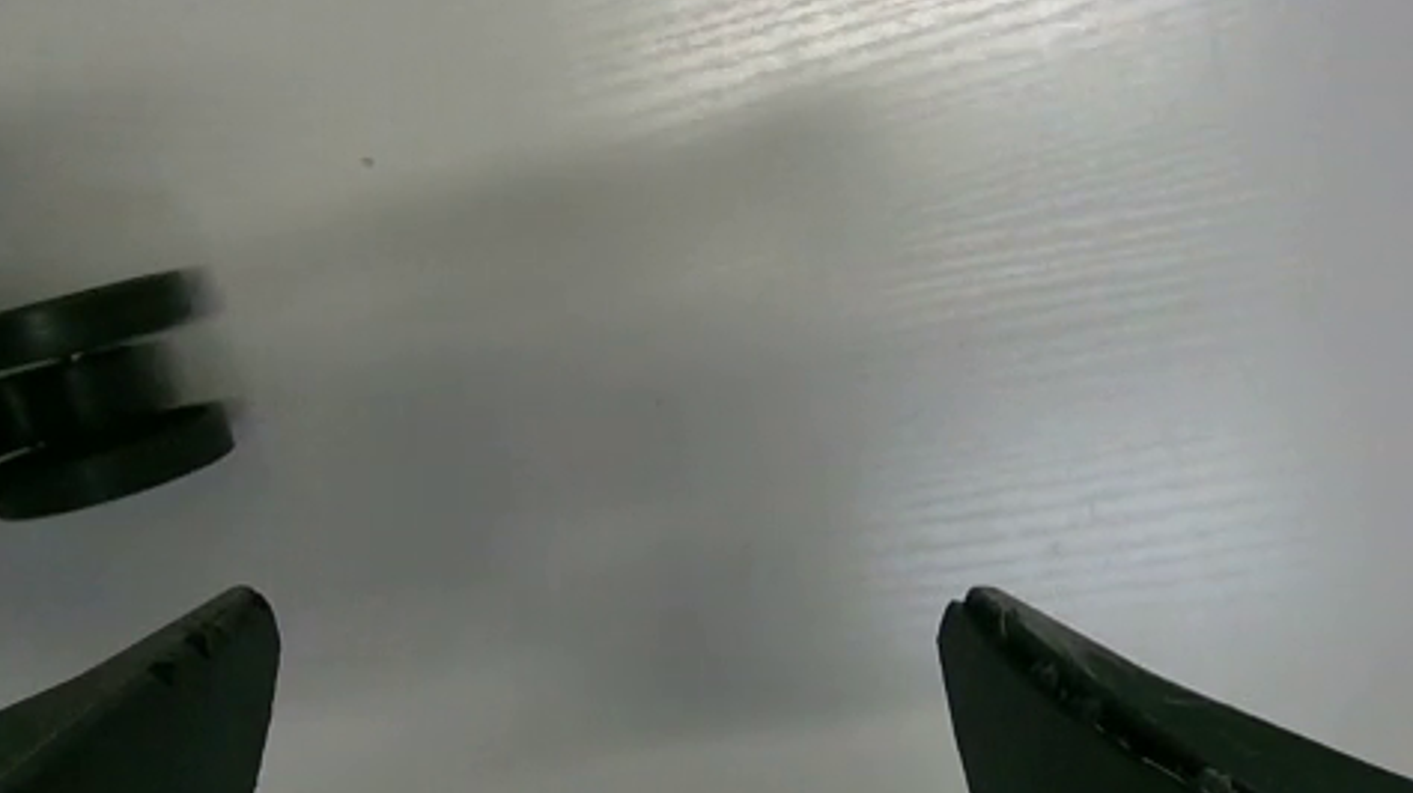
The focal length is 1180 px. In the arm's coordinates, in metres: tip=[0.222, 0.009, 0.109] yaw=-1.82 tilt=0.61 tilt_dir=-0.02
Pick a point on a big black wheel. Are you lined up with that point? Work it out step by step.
Big black wheel: at (141, 454)
Where the gripper would land if it went straight down: (696, 395)
Error right in the image ≈ -0.117 m
Error up in the image ≈ -0.008 m
Image right, in the arm's axes = (cos(yaw), sin(yaw)) = (cos(-1.82), sin(-1.82)) = (-0.247, -0.969)
Image up, in the arm's axes = (-sin(yaw), cos(yaw)) = (0.969, -0.247)
Move = error right · image right + error up · image up = -0.117 · (-0.247, -0.969) + (-0.008) · (0.969, -0.247) = (0.021, 0.115) m
New position = tip + move = (0.222, 0.009) + (0.021, 0.115) = (0.243, 0.124) m
Length of the move = √(0.021² + 0.115²) = 0.117 m
Lined up (within 0.02 m)? 0.117 ≥ 0.02, so no
